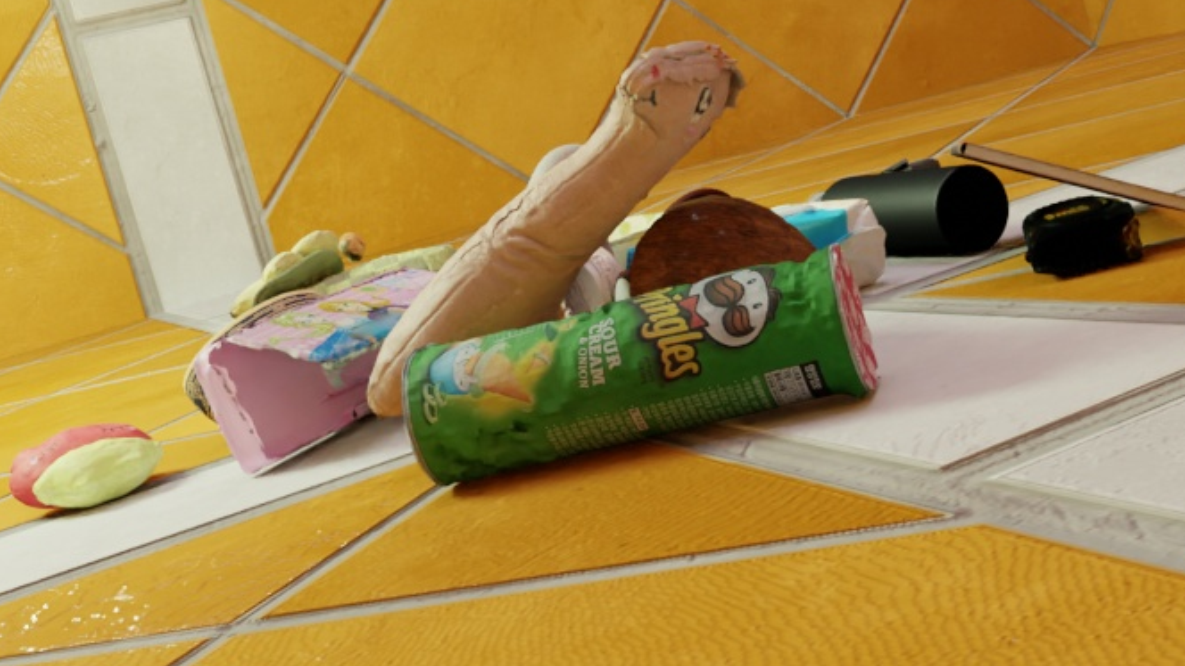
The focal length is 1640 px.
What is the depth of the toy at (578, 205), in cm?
88.2
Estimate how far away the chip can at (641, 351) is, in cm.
78.9
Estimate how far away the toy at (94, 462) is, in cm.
105.7
